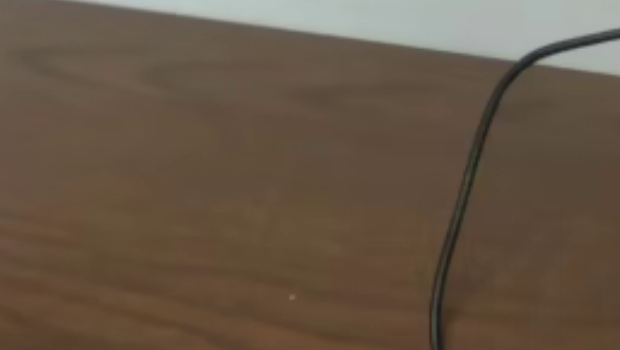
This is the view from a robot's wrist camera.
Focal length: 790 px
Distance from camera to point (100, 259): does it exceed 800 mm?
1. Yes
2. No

2. No

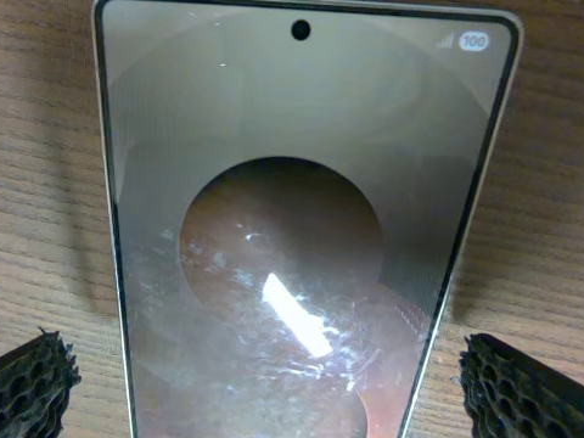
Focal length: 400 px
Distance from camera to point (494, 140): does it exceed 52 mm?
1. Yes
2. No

1. Yes

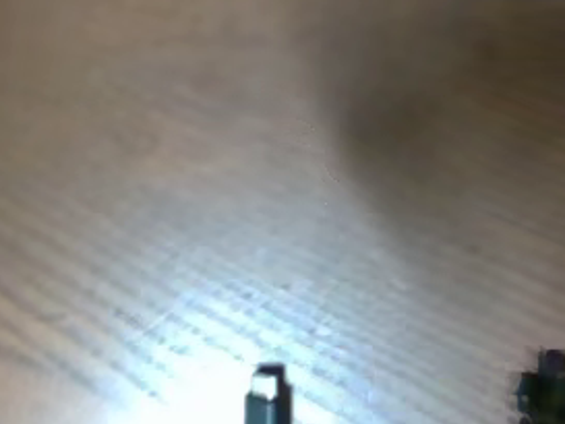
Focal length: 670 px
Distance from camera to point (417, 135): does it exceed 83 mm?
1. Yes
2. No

1. Yes

